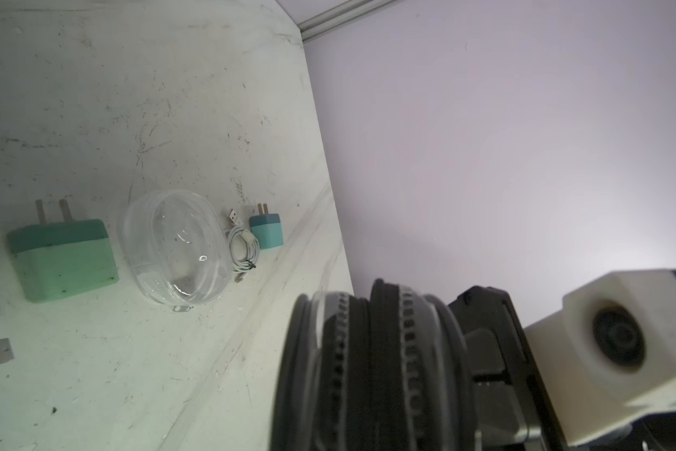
Query: Confirm or deny: the light blue charger near (266, 230) is wider than 0.06 m.
Result: No
Query: Determine whether the loose mint-green charger near (63, 257) or the light blue charger near (266, 230) is closer to the camera.
Result: The loose mint-green charger
Query: How big is the light blue charger near (266, 230) along its longest side? Roughly is fine.
Result: 0.06 m
